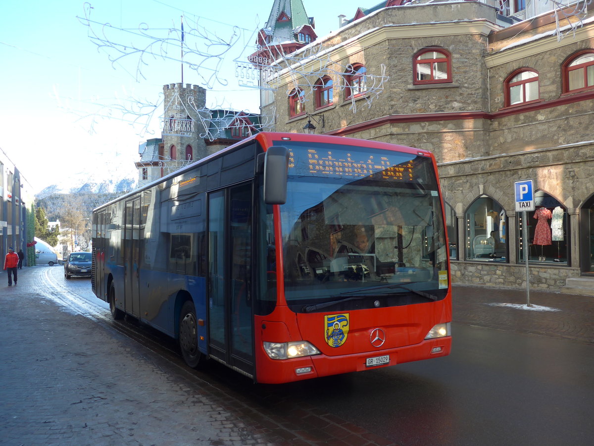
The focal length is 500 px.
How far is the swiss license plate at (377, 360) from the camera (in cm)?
537.0
